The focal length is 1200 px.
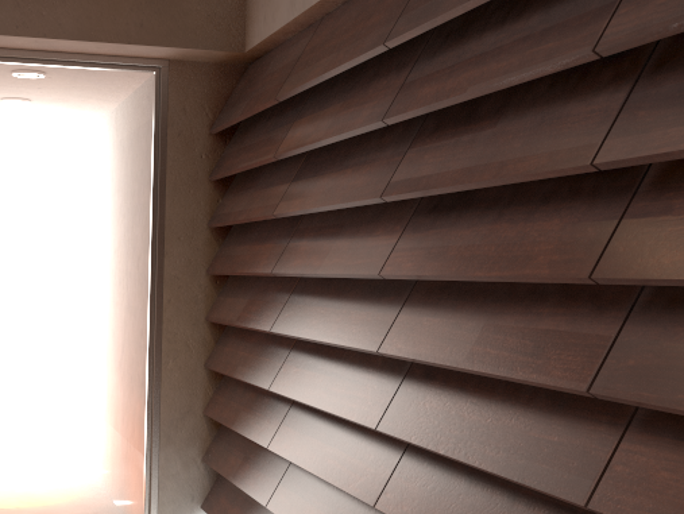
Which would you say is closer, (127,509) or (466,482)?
(466,482)

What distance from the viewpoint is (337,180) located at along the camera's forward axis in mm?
3407

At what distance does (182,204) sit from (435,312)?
221 cm

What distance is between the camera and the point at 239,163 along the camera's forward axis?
14.3ft

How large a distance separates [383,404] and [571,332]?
35.2 inches

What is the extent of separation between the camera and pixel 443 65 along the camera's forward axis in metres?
2.77

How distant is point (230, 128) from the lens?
4857 millimetres

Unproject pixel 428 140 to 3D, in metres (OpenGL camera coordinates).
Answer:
(0.20, 0.28, -2.88)

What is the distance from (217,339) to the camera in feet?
15.9

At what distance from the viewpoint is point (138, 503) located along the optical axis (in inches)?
187

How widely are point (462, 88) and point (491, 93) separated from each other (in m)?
0.15

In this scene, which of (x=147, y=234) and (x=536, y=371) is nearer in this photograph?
(x=536, y=371)

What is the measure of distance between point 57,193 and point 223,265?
726mm

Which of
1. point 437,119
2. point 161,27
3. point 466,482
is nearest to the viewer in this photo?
point 466,482

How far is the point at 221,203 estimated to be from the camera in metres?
4.79

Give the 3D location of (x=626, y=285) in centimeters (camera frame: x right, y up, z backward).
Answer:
(49, -5, -211)

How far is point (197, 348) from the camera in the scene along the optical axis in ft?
15.8

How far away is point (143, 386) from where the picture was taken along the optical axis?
476cm

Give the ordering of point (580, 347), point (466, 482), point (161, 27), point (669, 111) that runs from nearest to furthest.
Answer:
point (669, 111), point (580, 347), point (466, 482), point (161, 27)

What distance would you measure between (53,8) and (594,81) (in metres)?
2.72

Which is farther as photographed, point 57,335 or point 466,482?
point 57,335

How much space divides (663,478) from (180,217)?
315 cm

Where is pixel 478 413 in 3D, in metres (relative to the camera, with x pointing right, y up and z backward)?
(0.28, -0.33, -2.53)
